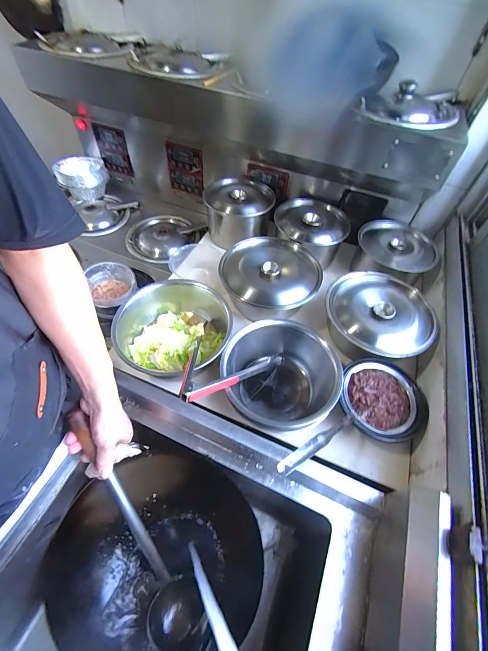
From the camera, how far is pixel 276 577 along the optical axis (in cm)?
65.2

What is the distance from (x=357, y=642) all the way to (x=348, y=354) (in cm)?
50.8

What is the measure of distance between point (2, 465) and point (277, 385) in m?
0.487

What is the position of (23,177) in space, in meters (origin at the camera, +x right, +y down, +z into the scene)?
(-0.205, -0.138, 0.277)

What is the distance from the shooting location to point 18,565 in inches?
19.68

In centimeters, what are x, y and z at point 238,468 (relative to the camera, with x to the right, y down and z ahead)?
(-1.0, 26.2, 54.7)

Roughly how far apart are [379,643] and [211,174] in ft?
4.367

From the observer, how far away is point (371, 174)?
2.480 feet

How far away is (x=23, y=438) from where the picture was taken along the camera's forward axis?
1.087 ft

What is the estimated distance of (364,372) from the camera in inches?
25.14

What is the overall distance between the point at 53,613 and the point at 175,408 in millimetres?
400

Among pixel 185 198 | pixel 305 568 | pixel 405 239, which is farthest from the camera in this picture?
pixel 185 198

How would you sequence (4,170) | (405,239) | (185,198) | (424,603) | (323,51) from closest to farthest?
(4,170) < (424,603) < (323,51) < (405,239) < (185,198)

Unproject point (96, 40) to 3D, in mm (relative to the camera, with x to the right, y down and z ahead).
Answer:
(-485, -935, 977)

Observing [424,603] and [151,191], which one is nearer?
[424,603]

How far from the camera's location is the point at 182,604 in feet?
1.984

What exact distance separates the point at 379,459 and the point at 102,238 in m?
1.086

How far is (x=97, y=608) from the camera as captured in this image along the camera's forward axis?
58.4 centimetres

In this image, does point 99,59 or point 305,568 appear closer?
point 305,568

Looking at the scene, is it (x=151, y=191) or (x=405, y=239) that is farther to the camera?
(x=151, y=191)

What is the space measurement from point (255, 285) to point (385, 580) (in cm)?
60.0

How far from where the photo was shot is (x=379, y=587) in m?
0.459

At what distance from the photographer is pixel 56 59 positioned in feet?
2.999
